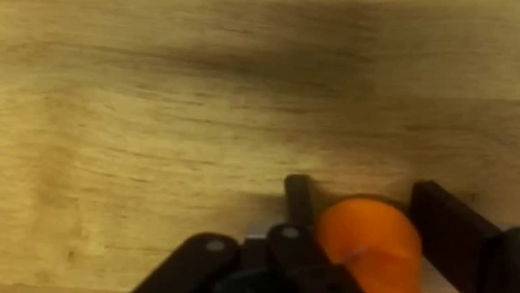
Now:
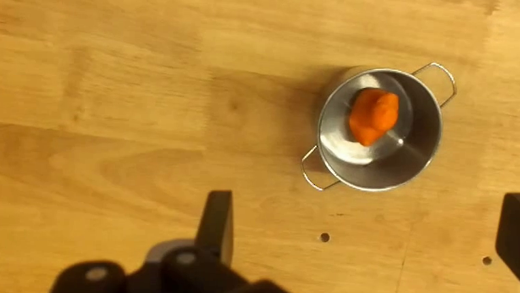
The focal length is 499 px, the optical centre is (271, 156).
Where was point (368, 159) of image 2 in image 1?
out of view
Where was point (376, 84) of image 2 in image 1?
out of view
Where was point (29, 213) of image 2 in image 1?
out of view
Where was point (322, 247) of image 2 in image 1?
out of view
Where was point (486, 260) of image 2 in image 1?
out of view
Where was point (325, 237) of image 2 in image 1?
out of view
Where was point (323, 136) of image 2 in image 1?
out of view
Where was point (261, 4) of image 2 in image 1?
out of view
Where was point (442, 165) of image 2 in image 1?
out of view
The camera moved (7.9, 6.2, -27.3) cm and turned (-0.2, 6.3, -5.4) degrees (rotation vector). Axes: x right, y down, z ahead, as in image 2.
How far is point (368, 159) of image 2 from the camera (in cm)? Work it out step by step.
Match in image 1: out of view, so can't triangulate
Depth by eye ≈ 44.6 cm
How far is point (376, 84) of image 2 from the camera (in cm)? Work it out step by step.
Match in image 1: out of view, so can't triangulate
Depth by eye ≈ 42.8 cm
